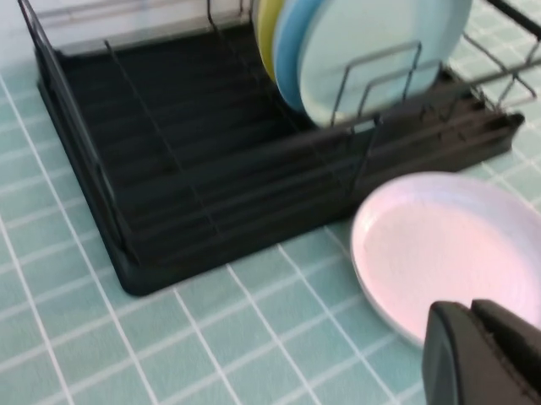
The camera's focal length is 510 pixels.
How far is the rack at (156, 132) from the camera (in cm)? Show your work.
Real size ≈ 44.6 cm
Opposite edges: (64, 147), (510, 147)
Size in pixels = 510 - 64 = 446 px
Depth = focal length × real size / size in pixels = 510 × 44.6 / 446 = 51.0 cm
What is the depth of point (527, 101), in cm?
60.5
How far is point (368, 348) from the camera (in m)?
0.39
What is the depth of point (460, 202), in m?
0.48
